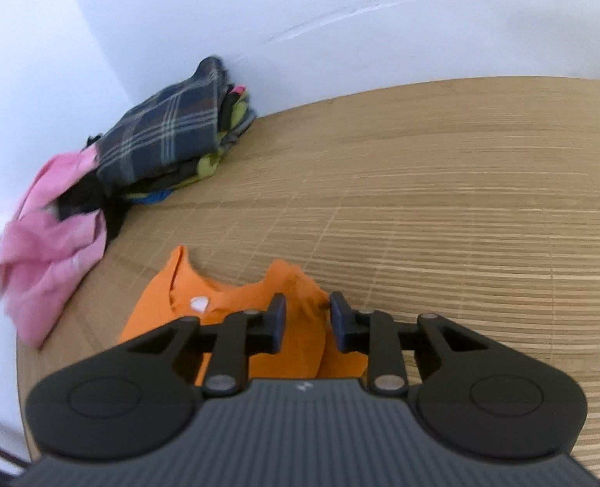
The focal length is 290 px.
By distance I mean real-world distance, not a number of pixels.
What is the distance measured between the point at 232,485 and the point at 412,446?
0.031 metres

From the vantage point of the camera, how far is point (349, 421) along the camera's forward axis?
4.6 centimetres

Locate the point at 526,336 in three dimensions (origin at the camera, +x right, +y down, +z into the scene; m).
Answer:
(0.134, 0.054, 0.124)

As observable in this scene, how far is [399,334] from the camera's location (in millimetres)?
89

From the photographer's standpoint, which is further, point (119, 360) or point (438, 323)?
point (438, 323)

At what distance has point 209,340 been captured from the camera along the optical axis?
0.293 feet

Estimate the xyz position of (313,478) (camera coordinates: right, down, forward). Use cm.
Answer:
(0.2, 3.6, 3.4)

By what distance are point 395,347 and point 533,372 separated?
4.1 cm

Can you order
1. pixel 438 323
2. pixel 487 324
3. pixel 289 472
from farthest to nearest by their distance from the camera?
pixel 487 324
pixel 438 323
pixel 289 472

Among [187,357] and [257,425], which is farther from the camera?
[187,357]

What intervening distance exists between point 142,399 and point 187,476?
2.3cm

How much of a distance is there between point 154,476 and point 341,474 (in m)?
0.030

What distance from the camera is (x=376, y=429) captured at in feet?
0.141

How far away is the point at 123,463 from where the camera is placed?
31mm

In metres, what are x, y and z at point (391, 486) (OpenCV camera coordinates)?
(0.014, 0.037, 0.030)

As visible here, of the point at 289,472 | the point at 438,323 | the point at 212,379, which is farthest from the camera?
the point at 438,323

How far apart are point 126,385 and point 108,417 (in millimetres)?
11

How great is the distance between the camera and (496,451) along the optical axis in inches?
1.25

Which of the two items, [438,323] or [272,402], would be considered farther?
[438,323]

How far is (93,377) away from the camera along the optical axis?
51 mm

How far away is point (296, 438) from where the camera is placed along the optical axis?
0.042 meters

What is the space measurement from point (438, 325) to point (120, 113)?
987 mm

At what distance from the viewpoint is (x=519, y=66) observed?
28.0cm
